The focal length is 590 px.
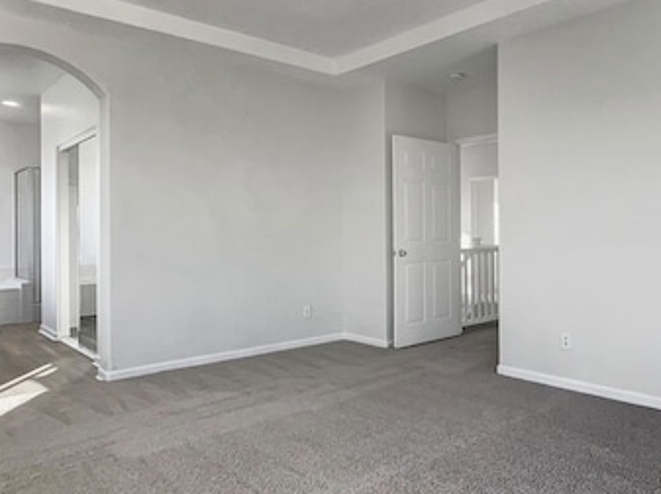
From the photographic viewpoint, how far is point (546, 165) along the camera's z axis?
4.18 metres

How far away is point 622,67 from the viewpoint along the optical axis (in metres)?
3.67

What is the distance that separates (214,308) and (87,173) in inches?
111

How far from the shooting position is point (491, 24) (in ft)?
13.3

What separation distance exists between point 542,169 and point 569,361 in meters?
1.40

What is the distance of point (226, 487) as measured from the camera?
9.45ft

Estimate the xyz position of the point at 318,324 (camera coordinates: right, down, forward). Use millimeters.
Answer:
(-84, 753, 6112)

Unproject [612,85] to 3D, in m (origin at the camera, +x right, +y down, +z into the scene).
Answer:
(1.95, -1.11, 3.74)

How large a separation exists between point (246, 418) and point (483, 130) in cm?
368

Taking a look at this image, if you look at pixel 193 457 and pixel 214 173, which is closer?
pixel 193 457

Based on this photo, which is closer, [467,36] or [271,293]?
[467,36]

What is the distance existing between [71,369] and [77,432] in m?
1.75

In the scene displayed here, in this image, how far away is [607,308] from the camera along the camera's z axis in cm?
388

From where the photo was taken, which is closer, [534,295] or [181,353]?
[534,295]

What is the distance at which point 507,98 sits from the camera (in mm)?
4389

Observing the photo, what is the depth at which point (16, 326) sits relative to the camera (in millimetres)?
7895

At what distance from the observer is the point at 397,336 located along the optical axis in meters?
5.72

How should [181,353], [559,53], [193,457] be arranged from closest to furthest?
1. [193,457]
2. [559,53]
3. [181,353]

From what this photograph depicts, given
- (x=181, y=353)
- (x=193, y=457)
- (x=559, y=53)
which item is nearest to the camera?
(x=193, y=457)

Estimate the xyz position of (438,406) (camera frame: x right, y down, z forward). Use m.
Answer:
(0.72, 1.02, 3.88)

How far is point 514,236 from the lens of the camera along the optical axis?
4.41m

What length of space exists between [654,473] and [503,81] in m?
2.90

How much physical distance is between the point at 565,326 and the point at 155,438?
2.75 m
